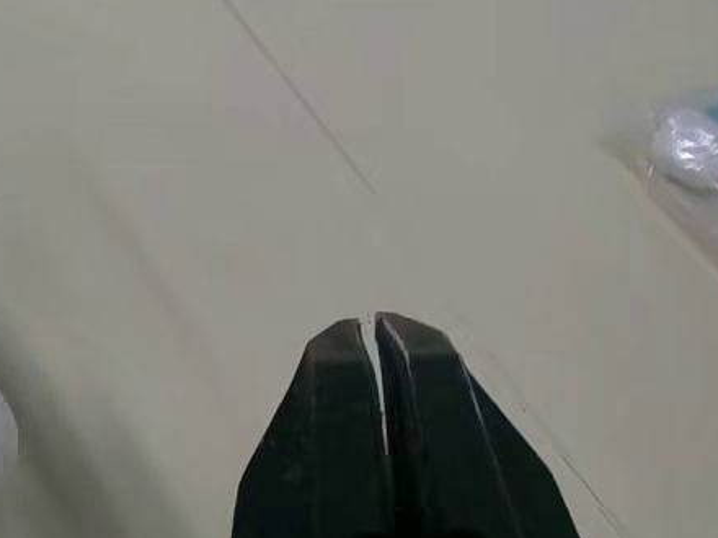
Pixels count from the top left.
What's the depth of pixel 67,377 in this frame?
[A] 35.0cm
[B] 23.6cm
[B] 23.6cm
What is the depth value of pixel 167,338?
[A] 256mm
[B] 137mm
[A] 256mm
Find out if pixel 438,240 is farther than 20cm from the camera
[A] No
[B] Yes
[B] Yes
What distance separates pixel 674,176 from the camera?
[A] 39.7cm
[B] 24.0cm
[A] 39.7cm
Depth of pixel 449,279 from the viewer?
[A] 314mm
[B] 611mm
[A] 314mm
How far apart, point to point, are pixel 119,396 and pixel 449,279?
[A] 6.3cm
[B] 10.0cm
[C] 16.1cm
[C] 16.1cm
